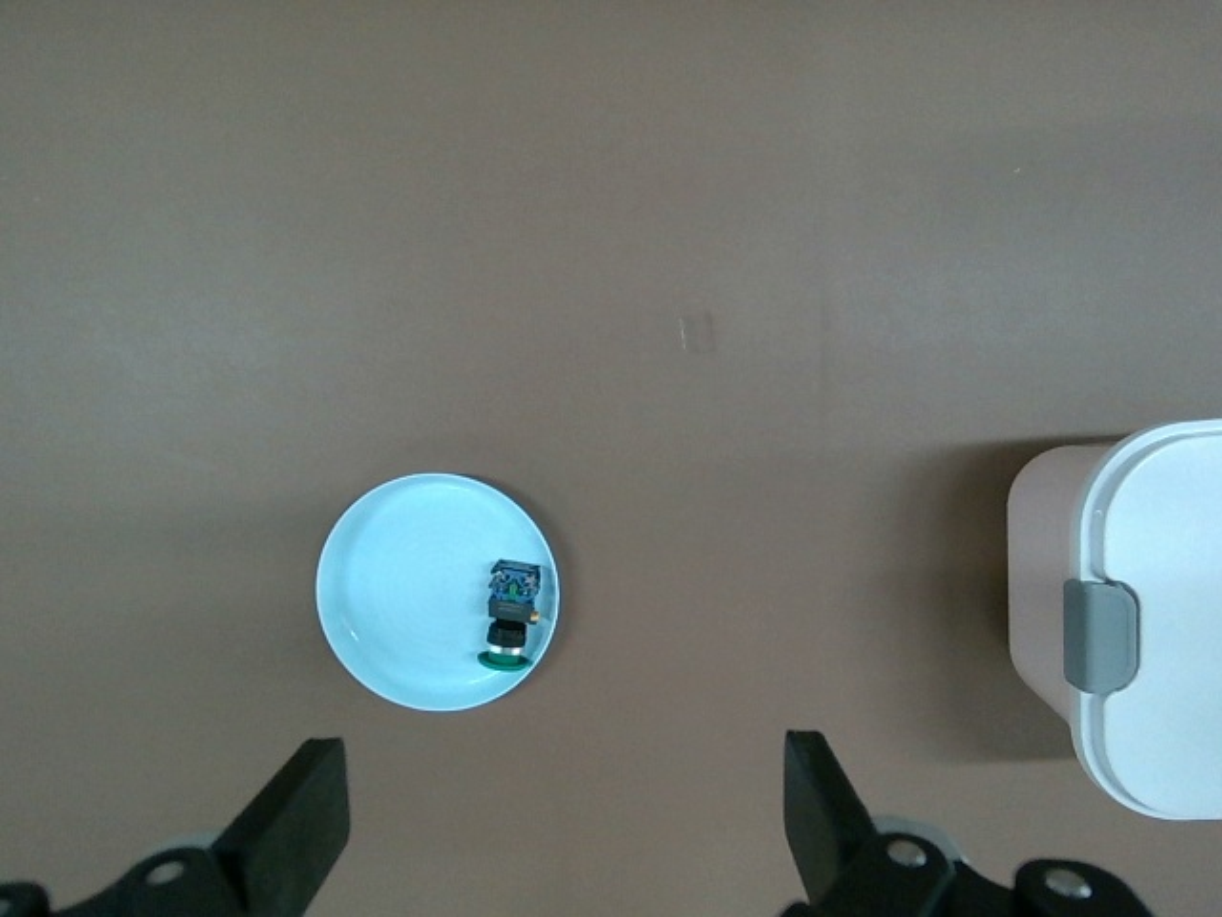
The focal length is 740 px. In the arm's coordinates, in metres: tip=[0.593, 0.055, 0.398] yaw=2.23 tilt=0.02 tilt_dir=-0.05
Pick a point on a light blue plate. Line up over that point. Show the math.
Light blue plate: at (413, 549)
Going straight down, the gripper lands at: (612, 491)
Error right in the image ≈ -0.155 m
Error up in the image ≈ -0.042 m
Image right, in the arm's axes = (cos(yaw), sin(yaw)) = (cos(2.23), sin(2.23)) = (-0.612, 0.790)
Image up, in the arm's axes = (-sin(yaw), cos(yaw)) = (-0.790, -0.612)
Move = error right * image right + error up * image up = -0.155 * (-0.612, 0.790) + (-0.042) * (-0.790, -0.612) = (0.128, -0.097) m
Goal = tip + move = (0.593, 0.055) + (0.128, -0.097) = (0.721, -0.042) m
Length of the move = sqrt(0.128^2 + (-0.097)^2) = 0.161 m
Lined up before moving (within 0.02 m)? 0.161 >= 0.02, so no
